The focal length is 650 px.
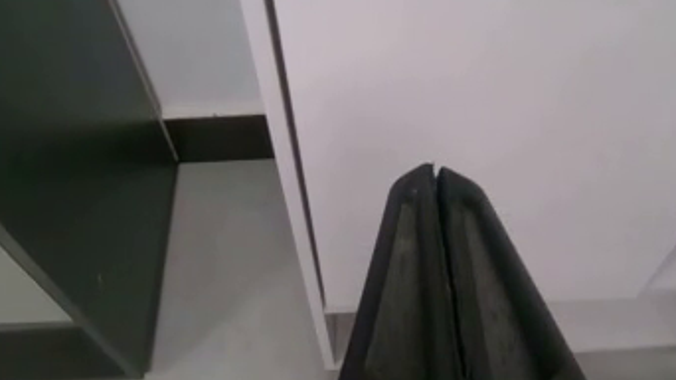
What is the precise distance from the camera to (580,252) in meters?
0.359

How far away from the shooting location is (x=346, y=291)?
395 millimetres

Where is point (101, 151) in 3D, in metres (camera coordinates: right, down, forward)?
(-0.164, -0.026, 0.464)

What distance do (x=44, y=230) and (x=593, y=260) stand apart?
314 mm

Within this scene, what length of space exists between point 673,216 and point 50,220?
0.346 meters

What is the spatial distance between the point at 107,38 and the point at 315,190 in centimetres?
25.9

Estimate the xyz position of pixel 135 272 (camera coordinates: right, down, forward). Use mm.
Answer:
(-156, 64, 511)

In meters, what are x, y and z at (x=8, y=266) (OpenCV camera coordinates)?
(-0.178, 0.042, 0.360)

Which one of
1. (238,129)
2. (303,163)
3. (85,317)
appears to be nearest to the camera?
(303,163)

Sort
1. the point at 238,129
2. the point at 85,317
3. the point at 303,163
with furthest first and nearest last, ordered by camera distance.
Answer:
the point at 238,129
the point at 85,317
the point at 303,163

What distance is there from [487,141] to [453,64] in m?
0.049

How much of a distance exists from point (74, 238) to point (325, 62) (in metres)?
0.241

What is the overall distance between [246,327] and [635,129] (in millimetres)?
366

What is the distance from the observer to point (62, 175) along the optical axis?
0.400 m

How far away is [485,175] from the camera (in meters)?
0.299

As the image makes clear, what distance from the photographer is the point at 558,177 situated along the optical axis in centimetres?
30.1

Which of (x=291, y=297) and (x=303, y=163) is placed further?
(x=291, y=297)

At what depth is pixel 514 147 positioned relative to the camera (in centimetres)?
28.3

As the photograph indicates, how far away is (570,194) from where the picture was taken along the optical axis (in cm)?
31.3

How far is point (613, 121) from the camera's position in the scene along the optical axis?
0.270 meters

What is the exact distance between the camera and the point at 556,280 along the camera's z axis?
38.5 centimetres

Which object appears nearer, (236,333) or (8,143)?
(8,143)

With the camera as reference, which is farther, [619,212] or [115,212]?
[115,212]
